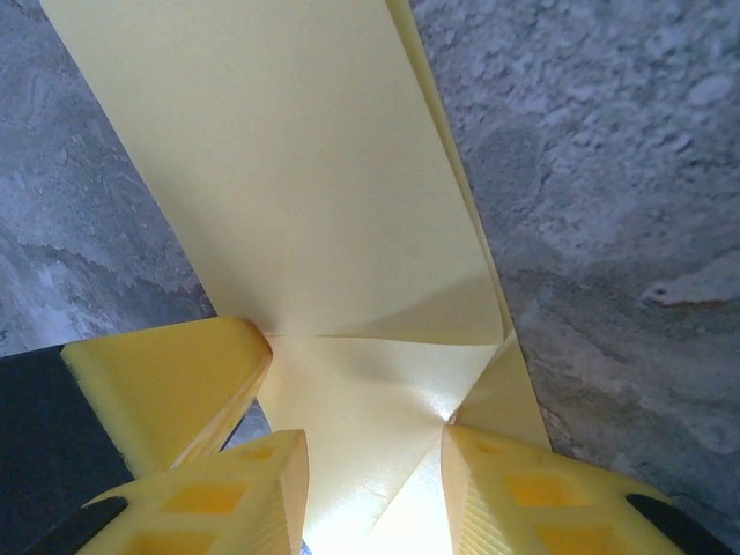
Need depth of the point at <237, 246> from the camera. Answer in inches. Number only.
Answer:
4.6
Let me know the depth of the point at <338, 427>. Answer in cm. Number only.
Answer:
12.1
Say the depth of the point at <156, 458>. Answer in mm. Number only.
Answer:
90
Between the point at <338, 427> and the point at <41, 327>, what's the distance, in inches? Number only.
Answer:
15.4
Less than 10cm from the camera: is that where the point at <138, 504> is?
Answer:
Yes.
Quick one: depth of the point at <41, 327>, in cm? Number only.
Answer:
39.3
